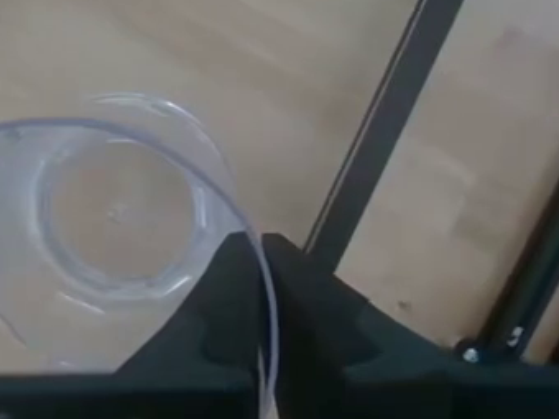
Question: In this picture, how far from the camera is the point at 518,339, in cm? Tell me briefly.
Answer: The point at 518,339 lies at roughly 38.5 centimetres from the camera.

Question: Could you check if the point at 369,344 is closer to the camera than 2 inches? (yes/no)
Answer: no

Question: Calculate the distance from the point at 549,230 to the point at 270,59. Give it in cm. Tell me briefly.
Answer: Going straight from the point at 549,230 to the point at 270,59 covers 22.1 centimetres.

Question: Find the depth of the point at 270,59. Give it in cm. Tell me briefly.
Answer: The point at 270,59 sits 35.0 centimetres from the camera.

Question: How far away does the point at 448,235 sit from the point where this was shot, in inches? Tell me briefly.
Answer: Measured from the camera, the point at 448,235 is 15.1 inches away.

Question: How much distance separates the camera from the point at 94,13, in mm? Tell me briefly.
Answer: In this image, the depth of the point at 94,13 is roughly 328 millimetres.

